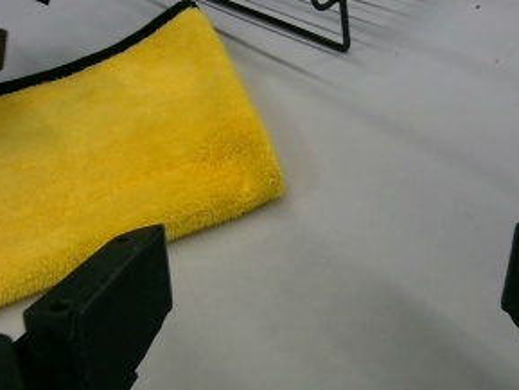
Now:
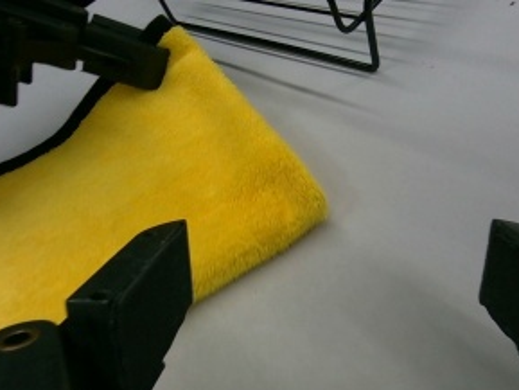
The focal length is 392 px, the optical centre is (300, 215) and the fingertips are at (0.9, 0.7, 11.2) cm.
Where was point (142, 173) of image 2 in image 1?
[122, 121]
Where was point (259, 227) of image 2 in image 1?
[216, 191]
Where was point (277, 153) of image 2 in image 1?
[248, 126]
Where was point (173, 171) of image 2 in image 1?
[149, 122]
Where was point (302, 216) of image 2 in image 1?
[256, 189]
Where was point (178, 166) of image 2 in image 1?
[155, 118]
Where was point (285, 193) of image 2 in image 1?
[247, 165]
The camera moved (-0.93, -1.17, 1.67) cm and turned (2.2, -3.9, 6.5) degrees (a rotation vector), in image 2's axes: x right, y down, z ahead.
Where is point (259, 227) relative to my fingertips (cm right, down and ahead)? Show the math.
Same point in image 1: (216, 191)
Lens distortion: small
Without the rotation = (216, 191) rotated by (-2.2, 3.9, -6.5) degrees = (242, 214)
Disparity in x = 242 - 259 = -17 px
Pixels from centre = 242 - 300 = -58 px
Depth = (focal length * move right - pixels from centre * move ahead) / disparity = (392 * (-0.93) - (-58) * 1.67) / (-17) = (-364.56 - (-96.86)) / (-17) = -267.7 / (-17) = 15.7 cm
Right of the camera = (x - centre x) * depth / focal length = (259 - 300) * 15.7 / 392 = -1.6 cm
Down from the camera = (y - centre y) * depth / focal length = (227 - 215) * 15.7 / 392 = 0.5 cm
From the fingertips = (right, down, depth) - fingertips = (-1.6, 0.5, 15.7) - (0.9, 0.7, 11.2) = (-2.5, -0.2, 4.5) cm
If I closed now, would that point be between the fingertips? no
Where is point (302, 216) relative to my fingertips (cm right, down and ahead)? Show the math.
Same point in image 1: (256, 189)
Lens distortion: small
Without the rotation = (256, 189) rotated by (-2.2, 3.9, -6.5) degrees = (281, 208)
Disparity in x = 281 - 302 = -21 px
Pixels from centre = 281 - 300 = -19 px
Depth = (focal length * move right - pixels from centre * move ahead) / disparity = (392 * (-0.93) - (-19) * 1.67) / (-21) = (-364.56 - (-31.73)) / (-21) = -332.83 / (-21) = 15.8 cm
Right of the camera = (x - centre x) * depth / focal length = (302 - 300) * 15.8 / 392 = 0.1 cm
Down from the camera = (y - centre y) * depth / focal length = (216 - 215) * 15.8 / 392 = 0.0 cm
From the fingertips = (right, down, depth) - fingertips = (0.1, 0.0, 15.8) - (0.9, 0.7, 11.2) = (-0.8, -0.7, 4.6) cm
If I closed now, would that point be between the fingertips? no
